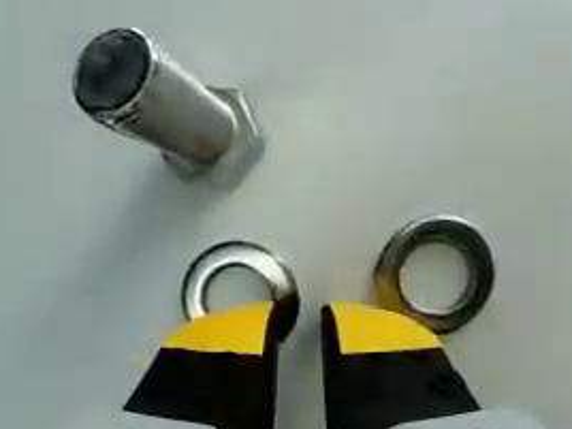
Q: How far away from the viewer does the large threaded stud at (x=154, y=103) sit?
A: Approx. 3.1 in.
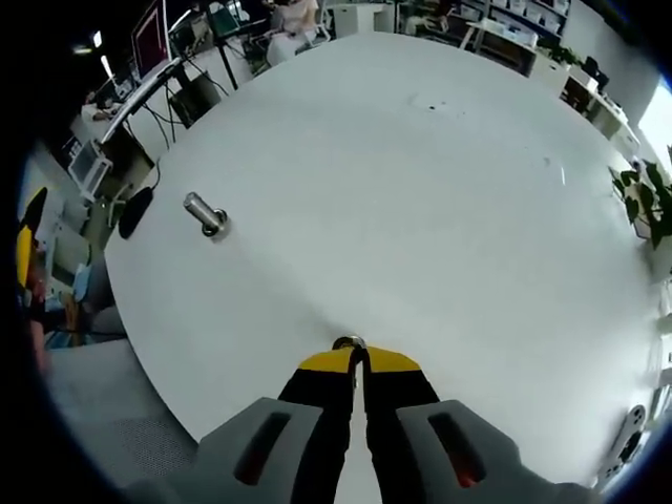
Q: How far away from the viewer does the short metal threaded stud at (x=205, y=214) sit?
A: Approx. 7.4 in.
